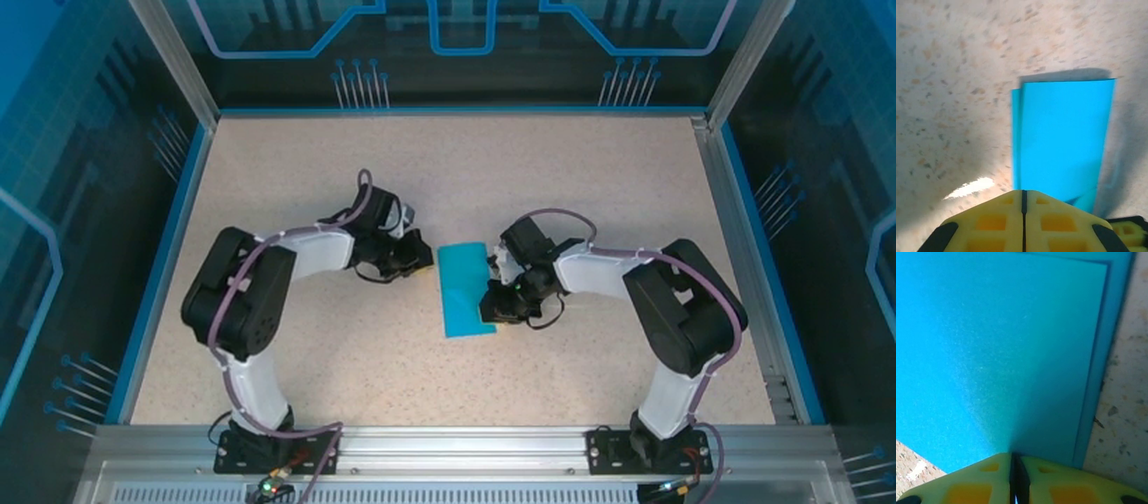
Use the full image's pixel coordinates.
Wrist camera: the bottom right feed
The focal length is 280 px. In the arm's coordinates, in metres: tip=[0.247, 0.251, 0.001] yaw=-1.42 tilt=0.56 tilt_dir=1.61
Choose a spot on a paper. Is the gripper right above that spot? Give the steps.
Paper: pixel (994, 348)
Going straight down, the gripper lands at: (1020, 466)
Offset right in the picture ≈ -0.008 m
Offset up in the picture ≈ 0.043 m
Picture right, in the arm's axes = (cos(yaw), sin(yaw)) = (cos(-1.42), sin(-1.42)) = (0.150, -0.989)
Picture up, in the arm's axes = (-sin(yaw), cos(yaw)) = (0.989, 0.150)
Move = offset right × picture right + offset up × picture up = -0.008 × (0.150, -0.989) + 0.043 × (0.989, 0.150) = (0.041, 0.014) m
New position = tip + move = (0.247, 0.251) + (0.041, 0.014) = (0.288, 0.265) m
Distance to move = √(0.041² + 0.014²) = 0.043 m
Lined up (within 0.02 m)? 0.043 ≥ 0.02, so no
